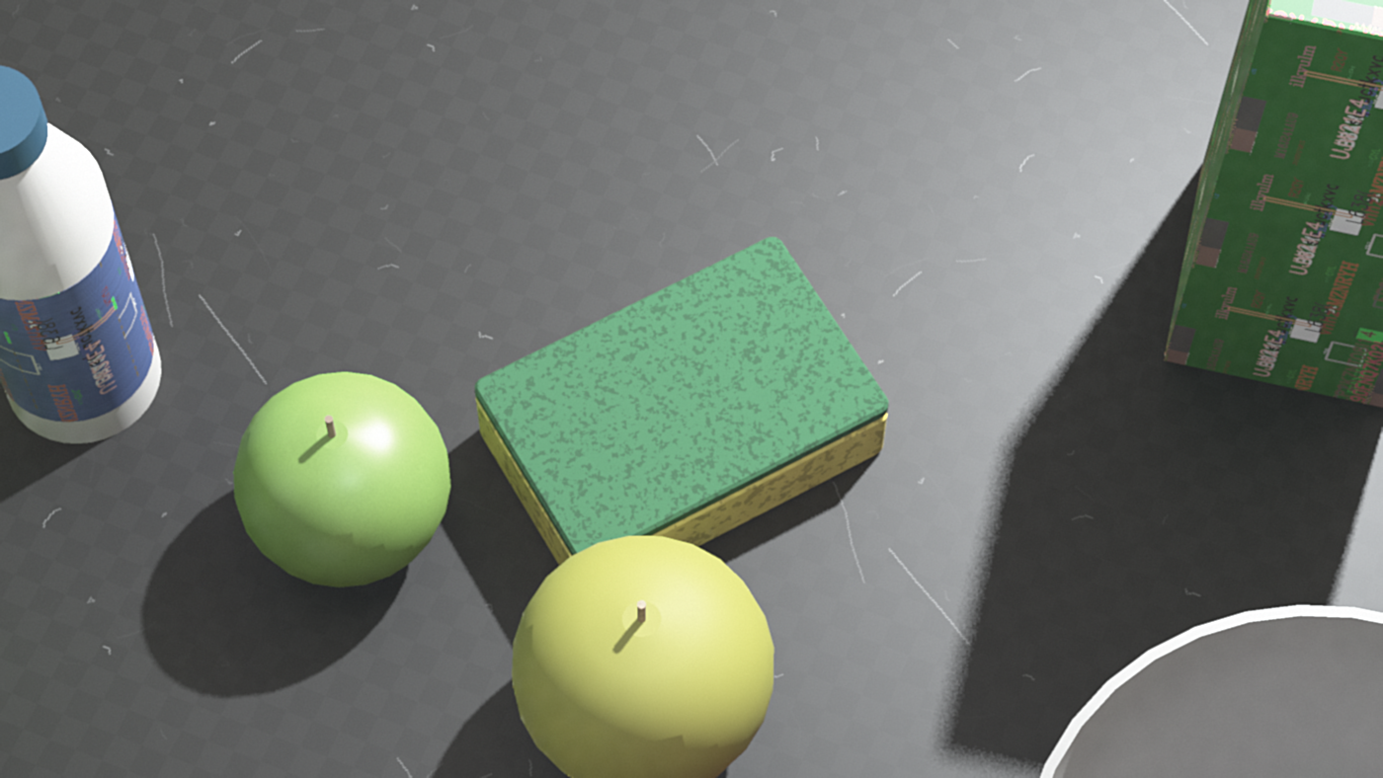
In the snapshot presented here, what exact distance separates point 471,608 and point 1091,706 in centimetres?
20.4

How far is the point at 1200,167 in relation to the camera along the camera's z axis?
3.336 feet

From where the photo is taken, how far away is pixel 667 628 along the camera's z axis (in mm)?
862

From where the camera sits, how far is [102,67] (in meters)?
1.034

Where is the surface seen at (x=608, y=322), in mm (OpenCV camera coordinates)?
(-26, -21, 952)

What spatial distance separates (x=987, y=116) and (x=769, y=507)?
0.544 feet

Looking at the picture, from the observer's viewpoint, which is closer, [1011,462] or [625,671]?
[625,671]

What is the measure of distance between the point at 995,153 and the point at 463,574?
0.759ft

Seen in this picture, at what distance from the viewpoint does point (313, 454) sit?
2.951ft

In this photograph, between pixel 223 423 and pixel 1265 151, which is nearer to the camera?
pixel 1265 151

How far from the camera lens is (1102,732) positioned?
2.828 ft

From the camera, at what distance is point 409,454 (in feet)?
2.976

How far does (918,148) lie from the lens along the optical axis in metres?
1.020

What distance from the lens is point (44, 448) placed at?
3.172 ft

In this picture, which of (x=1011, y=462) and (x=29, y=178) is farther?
(x=1011, y=462)

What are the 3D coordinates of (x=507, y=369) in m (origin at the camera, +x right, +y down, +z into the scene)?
(-0.057, -0.006, 0.944)

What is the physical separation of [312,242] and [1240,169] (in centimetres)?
31.0

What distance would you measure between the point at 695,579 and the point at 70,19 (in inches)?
12.89

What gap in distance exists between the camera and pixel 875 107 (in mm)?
1028

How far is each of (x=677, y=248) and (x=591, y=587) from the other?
16.8cm

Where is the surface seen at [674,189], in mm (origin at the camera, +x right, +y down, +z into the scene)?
(-6, -66, 1012)
